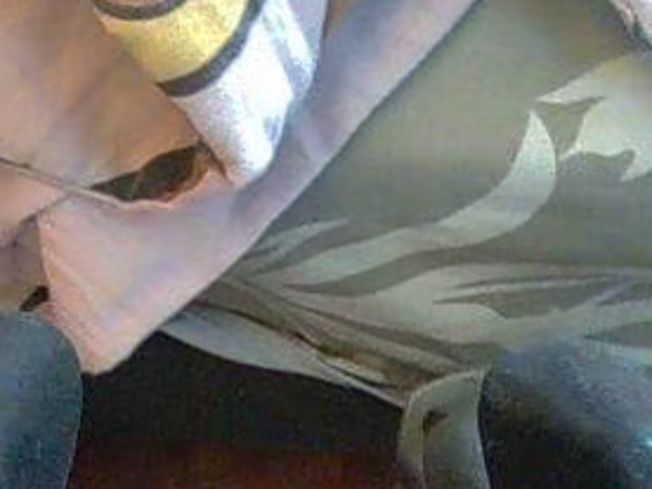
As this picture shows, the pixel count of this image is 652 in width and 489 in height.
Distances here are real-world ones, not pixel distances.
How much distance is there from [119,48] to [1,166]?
5.2cm

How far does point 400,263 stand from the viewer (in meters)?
0.305

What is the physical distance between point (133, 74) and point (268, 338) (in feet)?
0.624

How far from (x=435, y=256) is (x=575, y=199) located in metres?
0.046

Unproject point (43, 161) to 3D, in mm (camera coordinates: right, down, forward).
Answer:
(-63, -18, 209)

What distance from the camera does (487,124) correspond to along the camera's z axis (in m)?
0.265

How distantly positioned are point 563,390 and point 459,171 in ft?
0.616

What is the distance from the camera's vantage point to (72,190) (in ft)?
0.707

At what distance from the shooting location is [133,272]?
23.4cm

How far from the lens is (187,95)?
0.184m

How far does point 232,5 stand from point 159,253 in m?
0.071

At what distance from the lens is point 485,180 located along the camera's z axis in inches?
10.89

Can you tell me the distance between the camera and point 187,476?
2.042ft

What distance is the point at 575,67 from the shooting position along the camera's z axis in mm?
257

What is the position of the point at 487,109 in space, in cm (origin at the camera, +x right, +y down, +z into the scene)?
(4.1, -3.5, 26.2)

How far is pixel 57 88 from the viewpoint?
0.194 meters

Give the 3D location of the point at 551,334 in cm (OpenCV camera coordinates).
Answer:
(7.7, 3.2, 34.3)
